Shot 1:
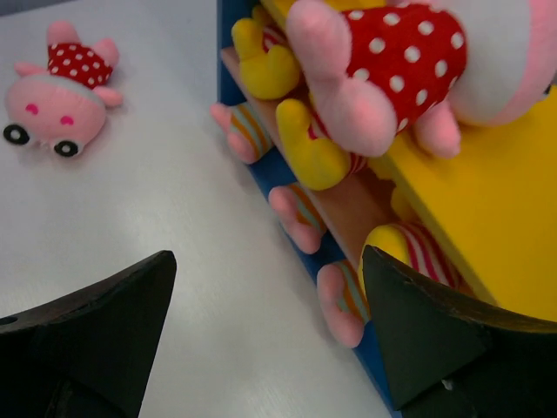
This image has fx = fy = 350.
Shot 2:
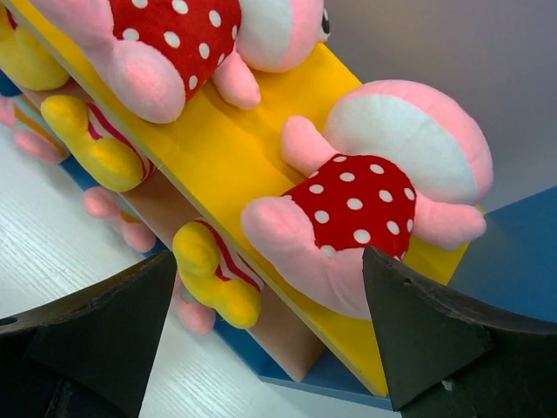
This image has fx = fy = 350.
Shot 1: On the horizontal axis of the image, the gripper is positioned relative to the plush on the right.
